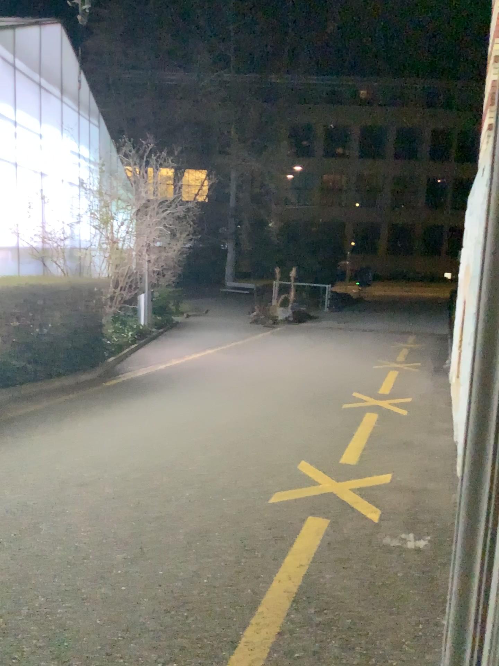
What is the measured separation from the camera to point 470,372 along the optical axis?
0.91m

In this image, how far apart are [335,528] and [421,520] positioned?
62 centimetres

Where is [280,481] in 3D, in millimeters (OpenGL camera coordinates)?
(260, -1253, -4441)

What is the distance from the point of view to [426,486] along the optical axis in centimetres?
435

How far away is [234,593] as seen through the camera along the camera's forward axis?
293cm

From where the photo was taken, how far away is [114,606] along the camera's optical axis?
2.79 meters

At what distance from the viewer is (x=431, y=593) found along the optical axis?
2957 mm

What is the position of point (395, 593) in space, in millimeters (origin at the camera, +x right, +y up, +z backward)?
(780, -1421, -2930)

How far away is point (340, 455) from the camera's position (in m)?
4.99

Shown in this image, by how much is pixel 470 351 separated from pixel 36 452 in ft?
15.6

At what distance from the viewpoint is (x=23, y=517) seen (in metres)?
3.71

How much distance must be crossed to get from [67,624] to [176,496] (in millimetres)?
1522

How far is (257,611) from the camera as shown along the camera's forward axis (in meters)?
2.78

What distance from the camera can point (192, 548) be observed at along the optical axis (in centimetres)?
337

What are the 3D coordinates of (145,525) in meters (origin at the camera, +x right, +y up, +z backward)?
(-0.68, -1.32, -3.65)
